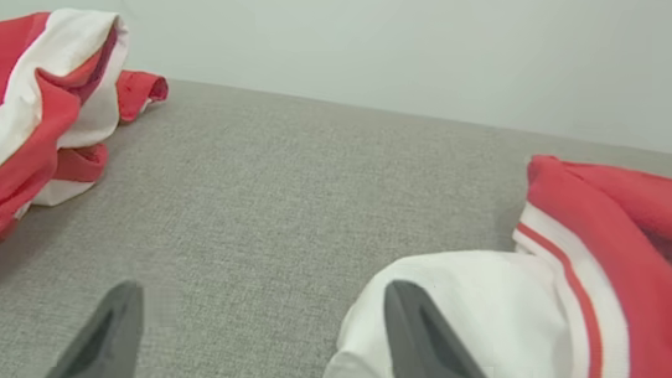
depth from camera for point column 269, row 46
Report lengths in inches. around 25.6 in
Does point column 156, row 45 appear closer to the camera than point column 216, row 376 in this picture? Yes or no? no
which one closer to camera, point column 502, row 31 or point column 583, row 259? point column 583, row 259
I want to know how far point column 412, row 128 is from the camera. Report lengths in inches. around 17.5 in
Next, the distance between point column 583, row 259 and point column 216, row 376. Report lengths in inches. around 5.6 in
